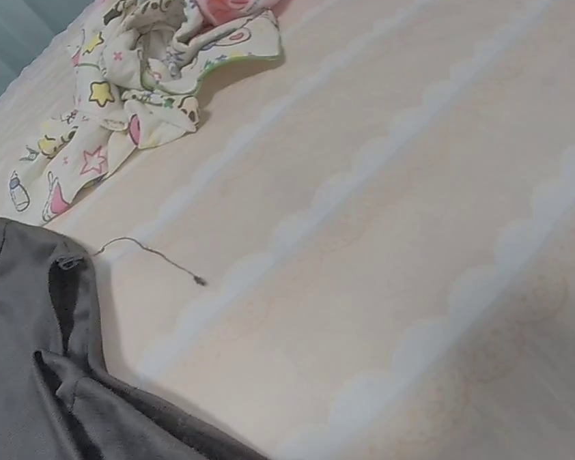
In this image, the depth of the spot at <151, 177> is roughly 23.8 cm.
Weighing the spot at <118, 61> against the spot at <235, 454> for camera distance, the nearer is the spot at <235, 454>.
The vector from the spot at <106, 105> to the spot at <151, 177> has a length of 7.5 cm.
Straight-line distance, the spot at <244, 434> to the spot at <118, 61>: 26.5 cm.
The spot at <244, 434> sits 11.9 cm from the camera.
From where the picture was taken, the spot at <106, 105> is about 25.1 cm away.
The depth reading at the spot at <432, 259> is 14.5 cm.
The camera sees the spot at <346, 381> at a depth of 12.4 cm.
